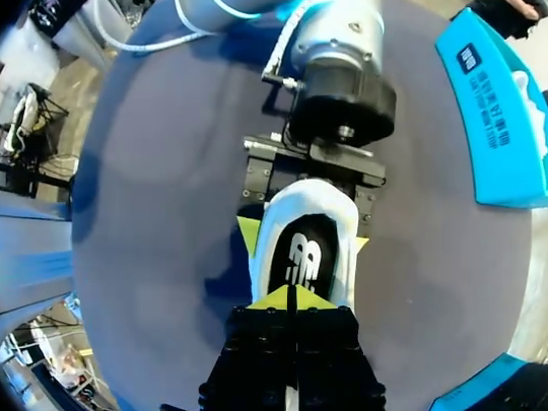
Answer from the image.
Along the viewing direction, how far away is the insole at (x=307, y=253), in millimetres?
Roughly 173mm
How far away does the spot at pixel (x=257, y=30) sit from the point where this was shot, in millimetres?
Roughly 253mm
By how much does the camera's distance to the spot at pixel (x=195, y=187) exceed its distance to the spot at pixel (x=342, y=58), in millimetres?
Roughly 84mm
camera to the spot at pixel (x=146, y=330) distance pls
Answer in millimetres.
Roughly 209mm
